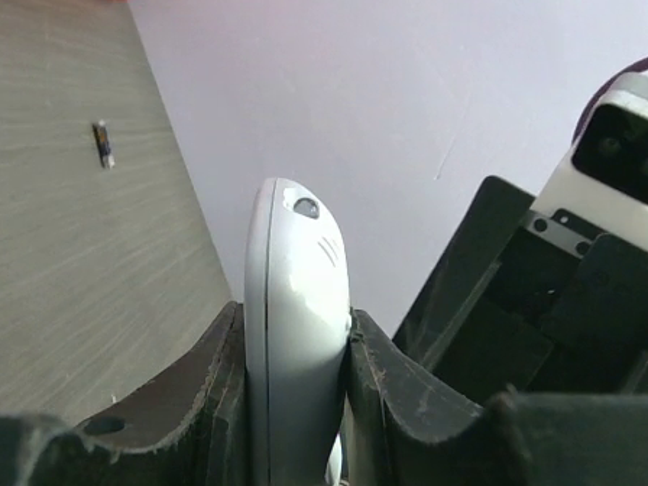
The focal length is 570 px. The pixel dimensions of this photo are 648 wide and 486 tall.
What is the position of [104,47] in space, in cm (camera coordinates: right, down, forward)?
(-22.5, -20.2, 57.8)

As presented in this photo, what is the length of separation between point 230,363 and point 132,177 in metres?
0.49

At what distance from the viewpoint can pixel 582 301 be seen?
0.774 feet

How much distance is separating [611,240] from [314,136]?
0.54 m

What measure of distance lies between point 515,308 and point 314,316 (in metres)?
0.17

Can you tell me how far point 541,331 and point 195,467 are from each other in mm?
208

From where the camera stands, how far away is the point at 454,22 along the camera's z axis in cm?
70.5

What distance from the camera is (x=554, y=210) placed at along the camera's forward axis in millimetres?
253

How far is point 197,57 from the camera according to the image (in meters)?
0.73

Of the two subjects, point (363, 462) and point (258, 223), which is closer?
point (363, 462)

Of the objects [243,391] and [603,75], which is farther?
[603,75]

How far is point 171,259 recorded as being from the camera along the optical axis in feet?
1.92

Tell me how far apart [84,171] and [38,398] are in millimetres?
203

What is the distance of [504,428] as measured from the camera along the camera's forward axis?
3.6cm

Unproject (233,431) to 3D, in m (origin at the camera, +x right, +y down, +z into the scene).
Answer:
(-0.014, 0.030, 0.089)

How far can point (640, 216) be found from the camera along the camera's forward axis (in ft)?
0.79

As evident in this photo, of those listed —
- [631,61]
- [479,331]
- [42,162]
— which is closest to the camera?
[479,331]

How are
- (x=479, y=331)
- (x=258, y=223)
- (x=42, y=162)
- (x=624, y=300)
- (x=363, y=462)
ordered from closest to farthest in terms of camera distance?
1. (x=363, y=462)
2. (x=258, y=223)
3. (x=624, y=300)
4. (x=479, y=331)
5. (x=42, y=162)

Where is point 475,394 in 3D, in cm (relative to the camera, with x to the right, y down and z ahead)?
(6.6, 6.7, 25.0)

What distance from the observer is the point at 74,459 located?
39mm

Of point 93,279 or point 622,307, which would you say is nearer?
point 622,307

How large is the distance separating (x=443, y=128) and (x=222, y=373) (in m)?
0.68

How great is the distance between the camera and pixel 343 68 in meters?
0.72
